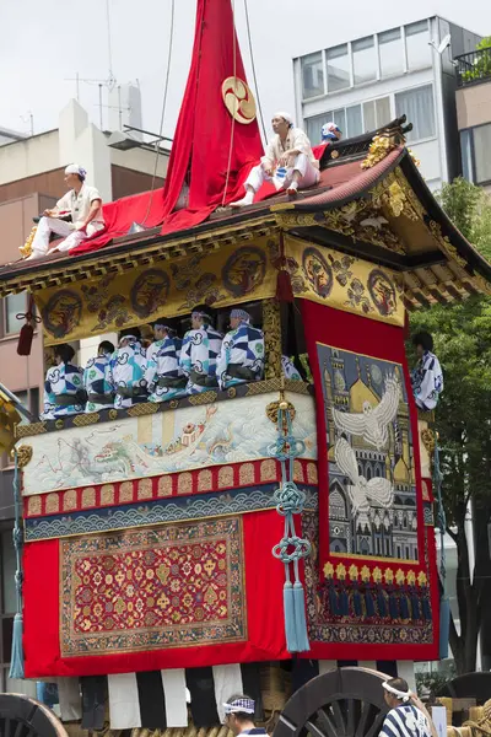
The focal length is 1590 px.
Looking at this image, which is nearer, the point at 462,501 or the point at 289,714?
the point at 289,714

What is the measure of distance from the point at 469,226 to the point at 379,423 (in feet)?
43.4

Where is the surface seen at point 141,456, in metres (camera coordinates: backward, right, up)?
(-14.23, -0.93, -0.79)

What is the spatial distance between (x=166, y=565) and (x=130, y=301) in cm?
258

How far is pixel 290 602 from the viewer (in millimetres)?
12867

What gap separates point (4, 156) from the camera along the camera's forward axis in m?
33.5

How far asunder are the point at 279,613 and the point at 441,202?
15369 millimetres

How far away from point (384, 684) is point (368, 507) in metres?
3.23

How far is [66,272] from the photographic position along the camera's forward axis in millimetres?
14766

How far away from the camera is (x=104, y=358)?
15.0 metres

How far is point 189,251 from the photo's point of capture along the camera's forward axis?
1395 cm

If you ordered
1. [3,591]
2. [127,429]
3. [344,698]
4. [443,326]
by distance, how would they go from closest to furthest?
[344,698], [127,429], [443,326], [3,591]

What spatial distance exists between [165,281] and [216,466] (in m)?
1.98

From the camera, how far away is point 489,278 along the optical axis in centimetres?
1570

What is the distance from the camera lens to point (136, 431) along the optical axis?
14289 millimetres

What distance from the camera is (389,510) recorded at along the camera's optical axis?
14367 millimetres

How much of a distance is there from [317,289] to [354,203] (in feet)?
2.71

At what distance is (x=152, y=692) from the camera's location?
46.5 feet

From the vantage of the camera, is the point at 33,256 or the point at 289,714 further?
the point at 33,256

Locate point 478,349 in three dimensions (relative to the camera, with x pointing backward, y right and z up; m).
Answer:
(-26.61, 3.90, 0.32)

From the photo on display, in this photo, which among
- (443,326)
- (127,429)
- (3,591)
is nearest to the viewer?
(127,429)

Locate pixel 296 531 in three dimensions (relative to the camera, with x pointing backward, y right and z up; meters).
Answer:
(-13.20, 0.42, -1.35)

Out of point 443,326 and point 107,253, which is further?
point 443,326
